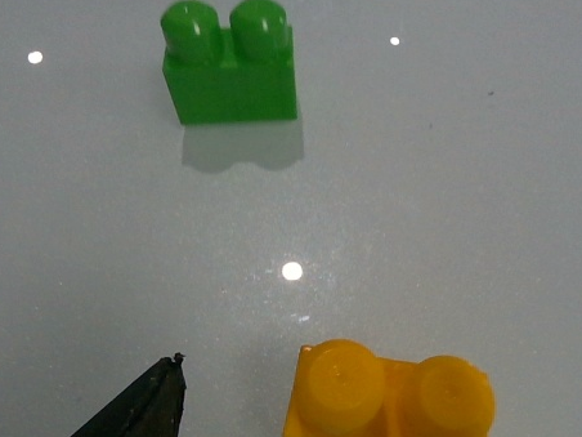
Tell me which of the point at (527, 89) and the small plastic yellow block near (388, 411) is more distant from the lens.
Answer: point at (527, 89)
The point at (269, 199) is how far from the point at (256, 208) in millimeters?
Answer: 8
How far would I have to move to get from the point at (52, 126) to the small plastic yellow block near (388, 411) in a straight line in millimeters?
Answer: 239
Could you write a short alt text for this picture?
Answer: A green toy block and an orange-yellow one sit apart on a shiny grey surface, with a dark gripper tip at the lower left.
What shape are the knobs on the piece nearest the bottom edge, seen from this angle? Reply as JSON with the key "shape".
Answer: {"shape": "round"}
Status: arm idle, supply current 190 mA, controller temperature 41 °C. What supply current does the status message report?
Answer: The reported supply current is 190 mA.
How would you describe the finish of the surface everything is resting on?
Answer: Glossy with faint specks
